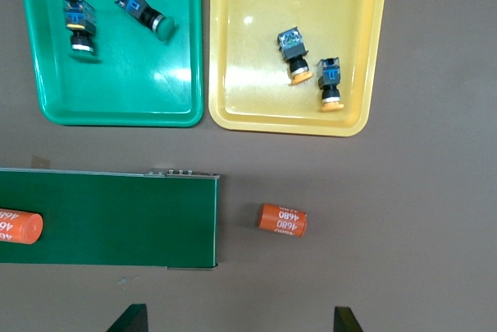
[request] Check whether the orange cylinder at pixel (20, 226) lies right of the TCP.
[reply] No
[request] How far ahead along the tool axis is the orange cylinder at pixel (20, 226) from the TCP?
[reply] 29.3 cm
